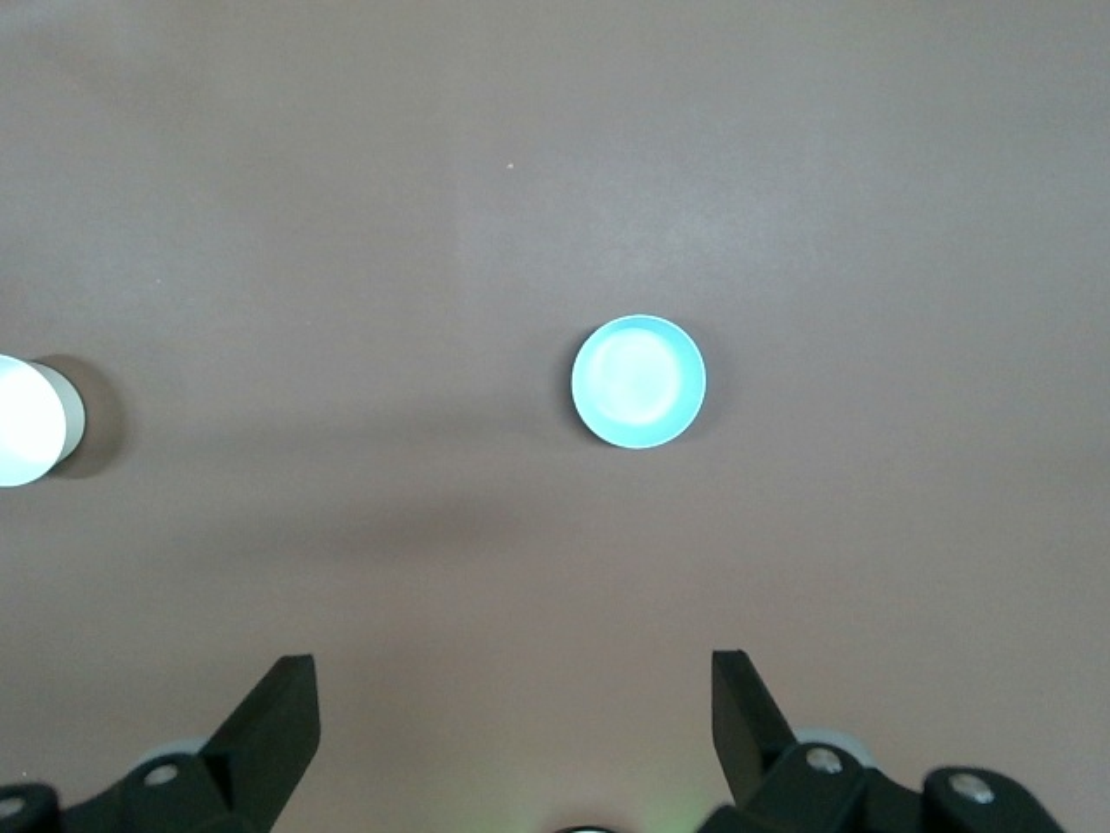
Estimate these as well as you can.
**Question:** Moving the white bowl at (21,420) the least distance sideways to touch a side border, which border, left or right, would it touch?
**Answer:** left

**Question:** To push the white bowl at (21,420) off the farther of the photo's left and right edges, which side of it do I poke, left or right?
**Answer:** left

